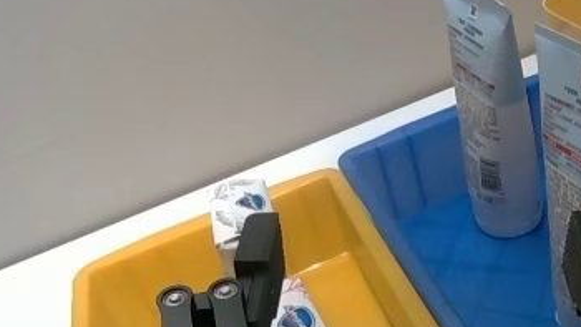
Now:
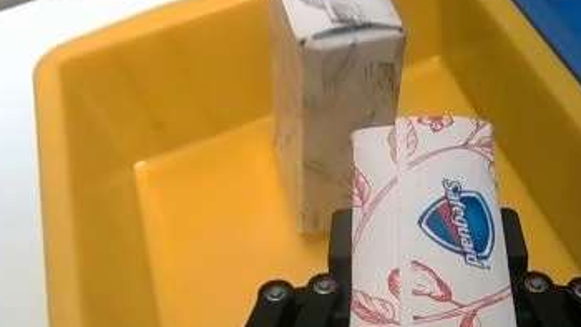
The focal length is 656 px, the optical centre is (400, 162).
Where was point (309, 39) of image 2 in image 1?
[222, 243]
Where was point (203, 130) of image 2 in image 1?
hidden
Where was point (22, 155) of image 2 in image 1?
out of view
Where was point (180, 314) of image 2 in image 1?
out of view
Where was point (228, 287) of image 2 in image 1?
out of view
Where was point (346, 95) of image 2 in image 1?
hidden
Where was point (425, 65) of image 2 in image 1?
[338, 259]
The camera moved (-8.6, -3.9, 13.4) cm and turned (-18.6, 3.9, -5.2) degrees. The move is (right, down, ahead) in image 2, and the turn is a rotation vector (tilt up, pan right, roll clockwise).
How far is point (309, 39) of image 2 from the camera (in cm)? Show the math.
Same point in image 1: (222, 243)
Lens distortion: small
Corrected for the turn = (222, 243) rotated by (18.6, -3.9, 5.2) degrees = (172, 8)
Disparity in x = 172 − 309 = -137 px
Pixels from centre = 172 − 400 = -228 px
Depth = (focal length × move right − pixels from centre × move ahead) / disparity = (656 × (-8.6) − (-228) × 13.4) / (-137) = (-5641.6 − (-3055.2)) / (-137) = -2586.4 / (-137) = 18.9 cm
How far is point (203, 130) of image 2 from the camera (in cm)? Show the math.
Same point in image 1: hidden, so can't triangulate
Estimated depth ≈ 29.7 cm
